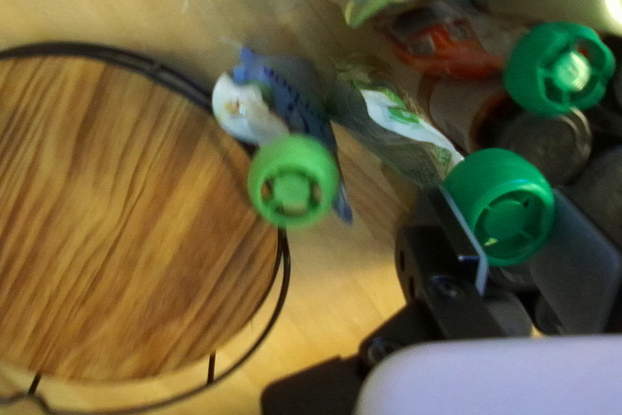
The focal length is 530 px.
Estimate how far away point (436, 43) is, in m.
0.237
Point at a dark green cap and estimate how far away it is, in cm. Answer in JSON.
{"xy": [558, 72], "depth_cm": 17.3}
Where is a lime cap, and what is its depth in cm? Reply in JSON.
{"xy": [497, 188], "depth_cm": 14.2}
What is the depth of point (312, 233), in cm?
35.7
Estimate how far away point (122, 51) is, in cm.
28.2
